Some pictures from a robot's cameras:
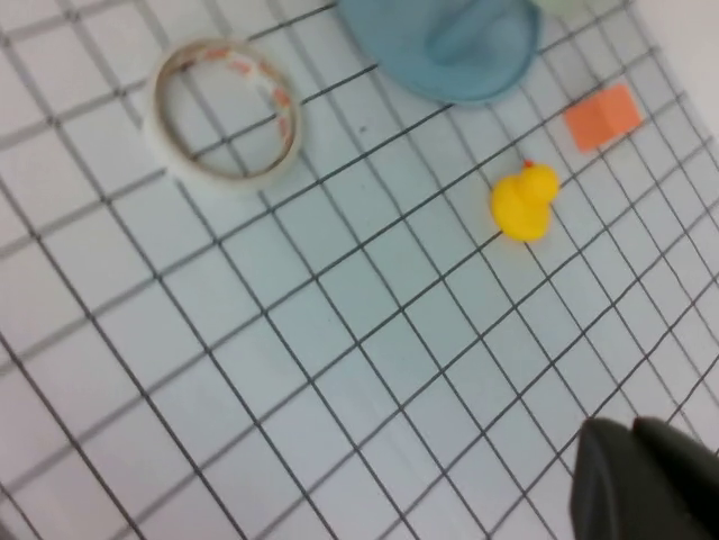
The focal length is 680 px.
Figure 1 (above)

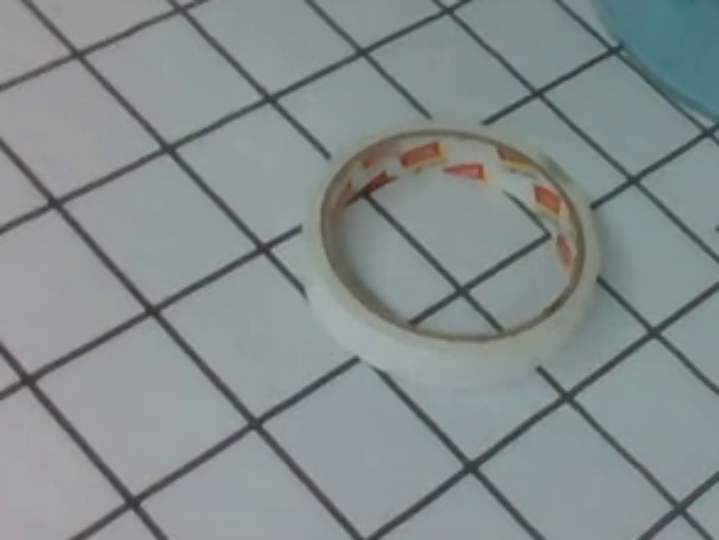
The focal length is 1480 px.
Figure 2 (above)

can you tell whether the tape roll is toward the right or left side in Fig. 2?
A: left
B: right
B
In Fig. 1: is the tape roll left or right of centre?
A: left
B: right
A
